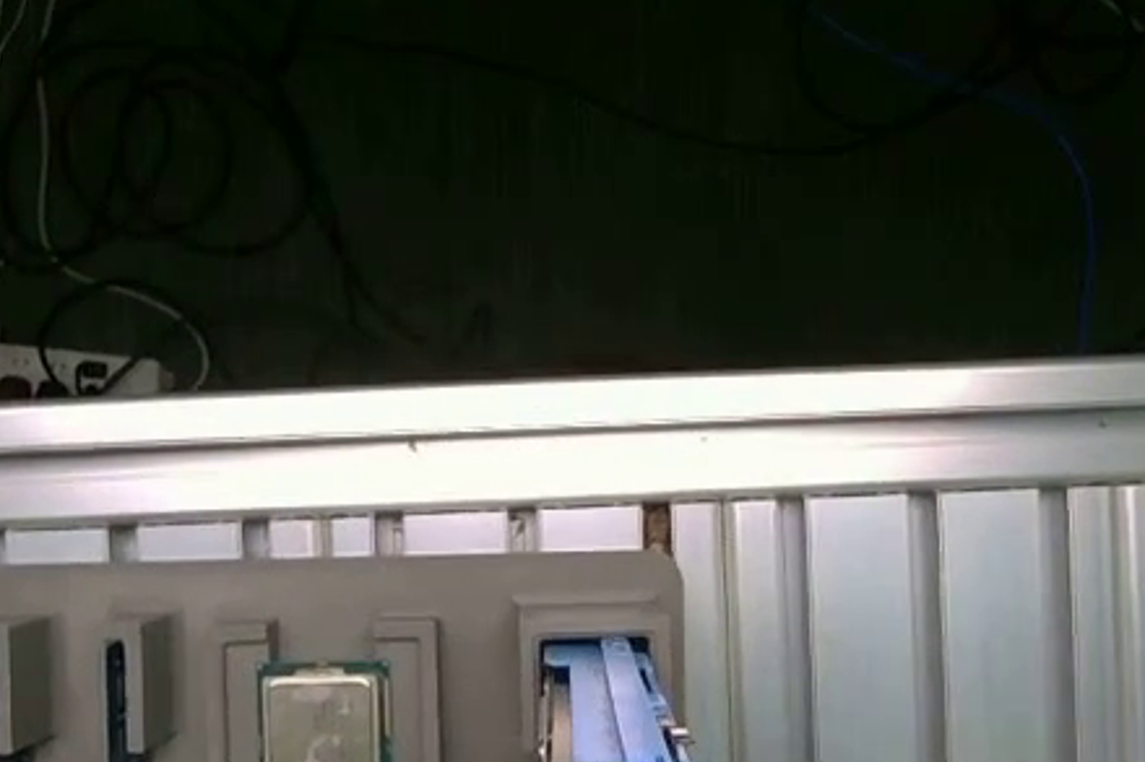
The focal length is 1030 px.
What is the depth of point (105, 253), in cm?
114.2
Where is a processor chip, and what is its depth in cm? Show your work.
Location: (318, 708)
Edge pixels: (261, 729), (386, 729)
Span in pixels = 386 - 261 = 125 px
Actual span ≈ 3.5 cm
Distance from the camera = focal length * actual span / span in pixels = 1030 * 3.5 / 125 = 28.8 cm
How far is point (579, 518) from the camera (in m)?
0.310
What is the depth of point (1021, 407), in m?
0.309
